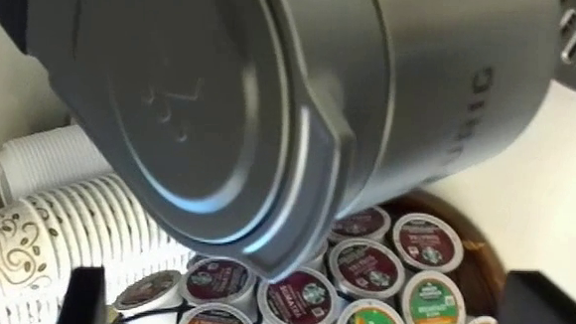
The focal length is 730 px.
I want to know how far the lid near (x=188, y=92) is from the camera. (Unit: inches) Its depth is about 9.0 inches.
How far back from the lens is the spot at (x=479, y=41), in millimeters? The depth is 247 millimeters.
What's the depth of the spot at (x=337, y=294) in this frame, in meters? 0.467 meters.
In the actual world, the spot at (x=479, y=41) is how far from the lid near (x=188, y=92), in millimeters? Around 93 millimeters.
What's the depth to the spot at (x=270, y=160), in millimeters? I'd say 209 millimeters.
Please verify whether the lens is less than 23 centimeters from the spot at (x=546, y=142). No.
